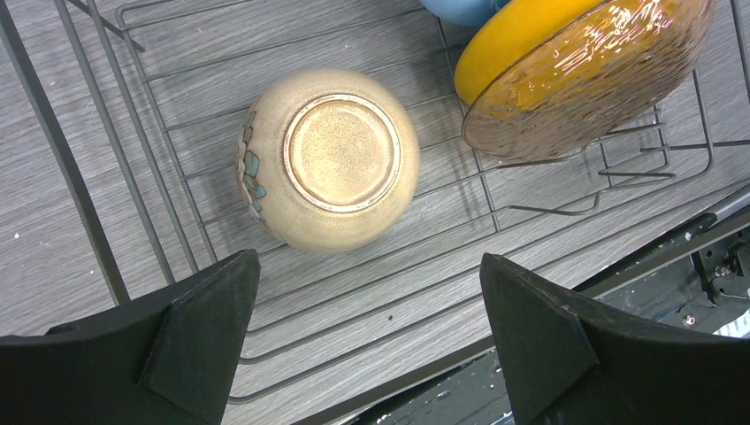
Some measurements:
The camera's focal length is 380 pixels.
Query: Is the beige bowl more than 4 centimetres wide, edge to edge?
Result: Yep
Query: Which object lies further away from the lens, the beige bowl or the dish rack?
Result: The dish rack
